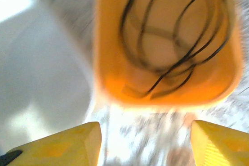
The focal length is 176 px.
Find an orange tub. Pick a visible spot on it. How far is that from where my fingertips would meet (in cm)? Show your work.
Where the fingertips would meet: pixel (146, 129), depth ≈ 9.3 cm
Orange tub: pixel (169, 96), depth ≈ 23.6 cm
Ahead = object depth − fingertip depth = 23.6 − 9.3 = 14.3 cm
Right of the fingertips ≈ 3.4 cm
Down from the fingertips ≈ 1.0 cm
Straight-line distance = √(ahead² + right² + down²) = √(14.3² + 3.4² + 1.0²) = 14.7 cm
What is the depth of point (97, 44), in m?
0.215
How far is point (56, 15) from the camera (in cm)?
32.1
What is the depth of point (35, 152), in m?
0.063
